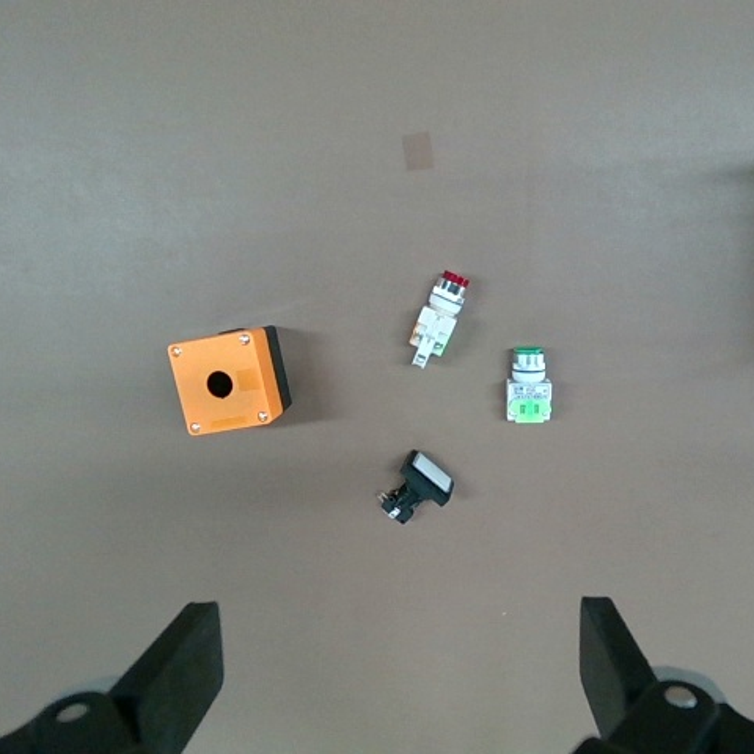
The gripper's vertical error to the orange box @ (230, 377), expressed in its own frame, is 3.8 cm up.
Relative to my fingers, the orange box is on my left.
The along-axis distance from the fingertips to the orange box works out to 32.9 cm.
